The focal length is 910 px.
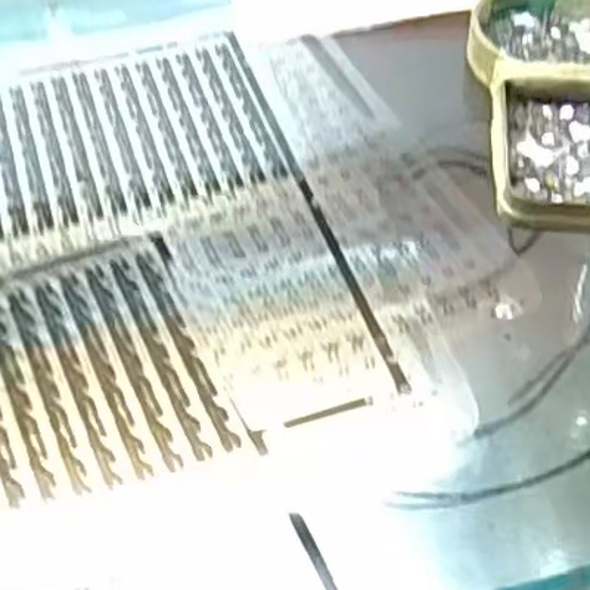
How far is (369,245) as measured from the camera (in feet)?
1.239

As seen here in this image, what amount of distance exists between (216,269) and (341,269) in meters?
0.051

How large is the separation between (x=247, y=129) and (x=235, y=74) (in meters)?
0.040

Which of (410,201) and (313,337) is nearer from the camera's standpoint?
(313,337)

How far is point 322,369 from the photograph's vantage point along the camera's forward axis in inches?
13.26

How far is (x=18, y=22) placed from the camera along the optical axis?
29.28 inches

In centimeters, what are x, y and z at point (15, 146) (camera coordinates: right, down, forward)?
(-12.4, -6.6, 41.6)

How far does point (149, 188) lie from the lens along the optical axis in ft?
1.315

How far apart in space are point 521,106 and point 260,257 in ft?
0.501

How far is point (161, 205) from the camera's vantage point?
394mm

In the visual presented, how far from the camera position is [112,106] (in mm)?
438

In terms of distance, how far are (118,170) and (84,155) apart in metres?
0.019

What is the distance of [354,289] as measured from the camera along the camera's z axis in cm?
36.2

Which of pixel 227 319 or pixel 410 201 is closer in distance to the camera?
pixel 227 319

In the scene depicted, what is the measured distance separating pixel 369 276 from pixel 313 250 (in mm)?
27

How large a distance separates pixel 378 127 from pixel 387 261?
0.086 metres

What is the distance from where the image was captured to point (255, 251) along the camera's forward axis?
376mm

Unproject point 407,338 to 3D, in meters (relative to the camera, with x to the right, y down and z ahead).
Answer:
(0.044, 0.017, 0.345)

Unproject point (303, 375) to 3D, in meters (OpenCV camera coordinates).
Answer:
(0.004, 0.030, 0.336)

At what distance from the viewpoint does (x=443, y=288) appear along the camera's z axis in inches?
14.31
